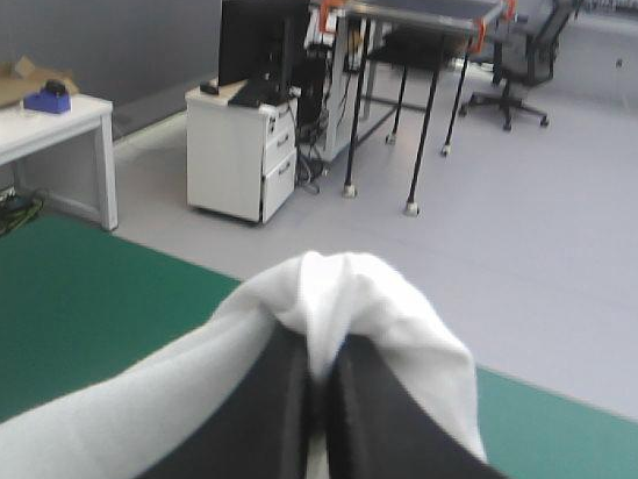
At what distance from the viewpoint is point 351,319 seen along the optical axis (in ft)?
0.356

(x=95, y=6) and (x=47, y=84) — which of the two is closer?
(x=47, y=84)

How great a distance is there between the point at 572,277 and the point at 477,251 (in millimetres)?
436

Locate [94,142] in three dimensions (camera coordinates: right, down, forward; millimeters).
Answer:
(-959, -416, 2434)

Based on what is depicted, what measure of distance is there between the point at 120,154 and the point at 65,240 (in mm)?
2437

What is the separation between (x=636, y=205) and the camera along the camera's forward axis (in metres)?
3.463

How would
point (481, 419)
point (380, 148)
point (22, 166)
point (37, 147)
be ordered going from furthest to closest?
point (380, 148) > point (22, 166) > point (37, 147) > point (481, 419)

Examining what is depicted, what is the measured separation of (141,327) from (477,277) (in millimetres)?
2008

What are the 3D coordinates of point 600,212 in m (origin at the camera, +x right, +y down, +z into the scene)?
(1.615, -0.160, 3.340)

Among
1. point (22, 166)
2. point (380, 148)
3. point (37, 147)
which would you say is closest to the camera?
point (37, 147)

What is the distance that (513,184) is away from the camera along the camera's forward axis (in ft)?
11.703

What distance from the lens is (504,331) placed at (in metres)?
2.324

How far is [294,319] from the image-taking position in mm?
108

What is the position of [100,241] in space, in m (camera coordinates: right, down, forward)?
(-0.418, 0.003, 1.100)

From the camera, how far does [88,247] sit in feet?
3.536

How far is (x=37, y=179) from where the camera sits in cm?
275.1

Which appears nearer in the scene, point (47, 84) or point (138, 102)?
point (47, 84)

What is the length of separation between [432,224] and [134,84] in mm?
1987

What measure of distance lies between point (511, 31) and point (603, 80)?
3.796ft

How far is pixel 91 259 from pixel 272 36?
1.767 metres

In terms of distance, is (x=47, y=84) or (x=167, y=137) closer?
(x=47, y=84)

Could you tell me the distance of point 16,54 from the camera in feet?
8.653

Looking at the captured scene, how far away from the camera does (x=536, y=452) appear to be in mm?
768
